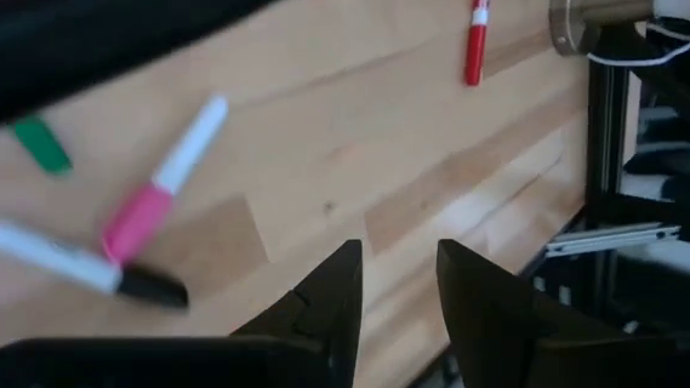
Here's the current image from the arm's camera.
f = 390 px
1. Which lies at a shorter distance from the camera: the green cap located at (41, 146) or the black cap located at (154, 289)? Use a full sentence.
Of the green cap located at (41, 146) and the black cap located at (154, 289), the one in front from the camera's view is the green cap.
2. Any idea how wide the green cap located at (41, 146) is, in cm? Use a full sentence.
Edge to edge, the green cap located at (41, 146) spans 1.1 centimetres.
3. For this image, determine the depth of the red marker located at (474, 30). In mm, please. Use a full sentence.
In this image, the depth of the red marker located at (474, 30) is roughly 303 millimetres.
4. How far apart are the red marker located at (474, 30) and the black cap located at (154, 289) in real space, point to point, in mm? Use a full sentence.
The distance of the red marker located at (474, 30) from the black cap located at (154, 289) is about 277 millimetres.
